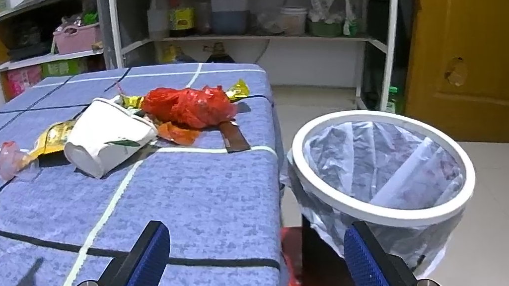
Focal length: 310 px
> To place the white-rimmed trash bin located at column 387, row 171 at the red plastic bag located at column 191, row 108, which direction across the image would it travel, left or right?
left
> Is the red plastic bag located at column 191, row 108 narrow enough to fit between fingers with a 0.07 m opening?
Yep.
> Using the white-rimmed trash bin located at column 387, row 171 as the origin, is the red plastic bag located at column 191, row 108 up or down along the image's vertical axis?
up
